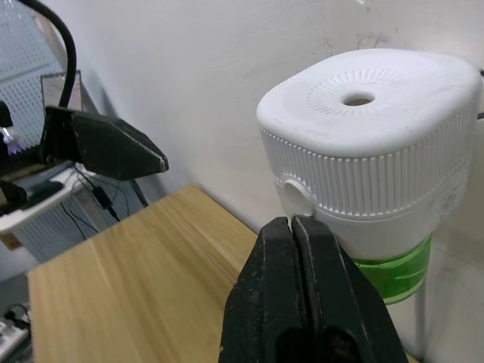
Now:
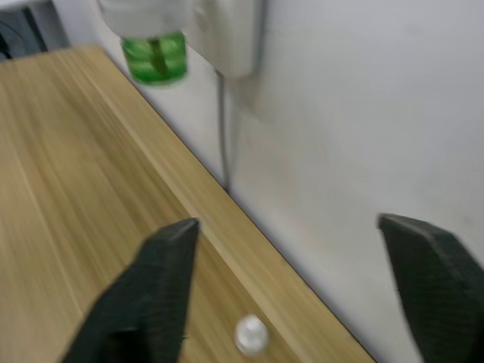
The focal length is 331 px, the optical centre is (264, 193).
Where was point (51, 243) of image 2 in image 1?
out of view
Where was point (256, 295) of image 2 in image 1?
out of view
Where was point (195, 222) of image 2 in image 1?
on the gripper
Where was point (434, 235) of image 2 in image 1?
on the gripper
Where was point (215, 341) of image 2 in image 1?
out of view
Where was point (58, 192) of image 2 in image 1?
out of view
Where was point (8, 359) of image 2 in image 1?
out of view
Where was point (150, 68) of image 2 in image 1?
[390, 282]
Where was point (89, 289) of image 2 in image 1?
out of view
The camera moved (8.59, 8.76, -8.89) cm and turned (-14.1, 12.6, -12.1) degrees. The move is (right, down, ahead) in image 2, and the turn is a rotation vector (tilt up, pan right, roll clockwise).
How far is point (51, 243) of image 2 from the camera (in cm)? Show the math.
Same point in image 1: out of view, so can't triangulate
Estimated depth ≈ 33.5 cm
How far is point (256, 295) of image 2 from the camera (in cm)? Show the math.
Same point in image 1: out of view, so can't triangulate
Estimated depth ≈ 32.4 cm
